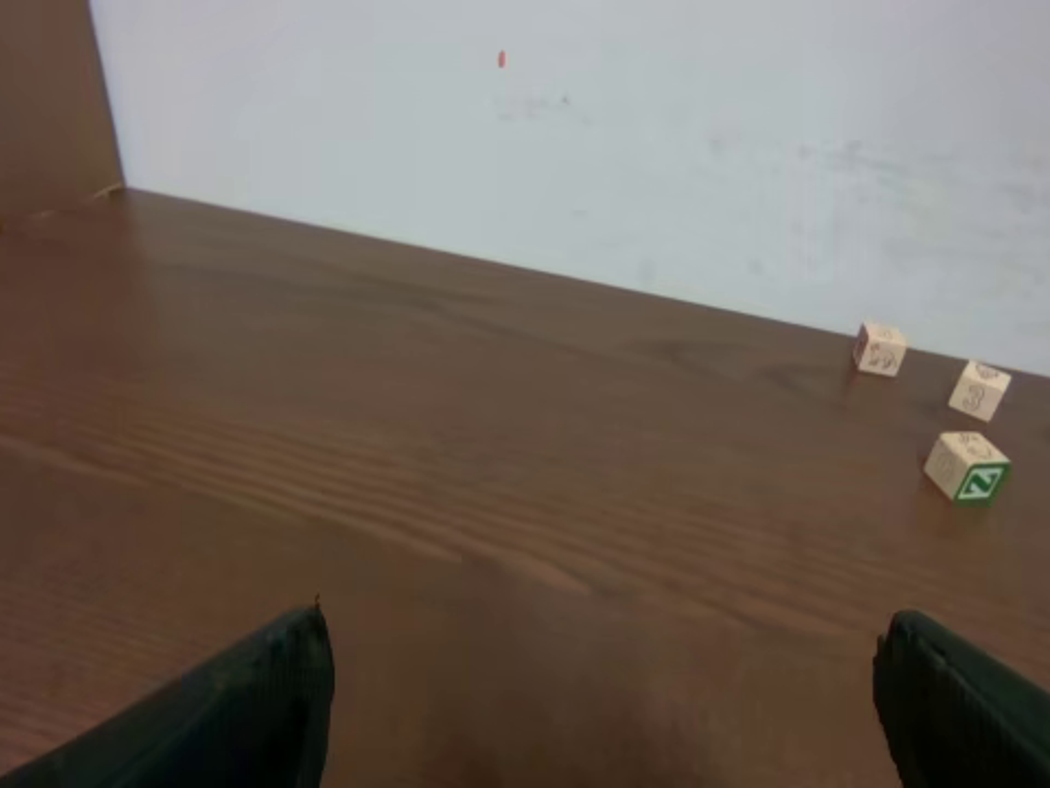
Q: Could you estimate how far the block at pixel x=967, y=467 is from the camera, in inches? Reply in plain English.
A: From where the picture was taken, the block at pixel x=967, y=467 is about 16.2 inches away.
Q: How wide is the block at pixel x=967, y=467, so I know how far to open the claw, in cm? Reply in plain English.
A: The width of the block at pixel x=967, y=467 is 4.6 centimetres.
